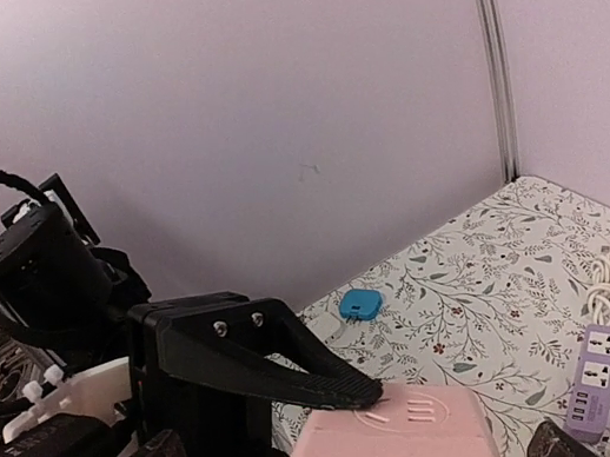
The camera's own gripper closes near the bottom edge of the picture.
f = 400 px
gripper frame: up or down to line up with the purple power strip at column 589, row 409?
In the end effector's frame, pointing straight at the purple power strip at column 589, row 409 requires the gripper to move down.
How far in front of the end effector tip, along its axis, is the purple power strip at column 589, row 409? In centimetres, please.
The purple power strip at column 589, row 409 is 20 centimetres ahead.
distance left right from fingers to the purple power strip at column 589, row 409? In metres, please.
0.27 metres right to line up with the purple power strip at column 589, row 409.
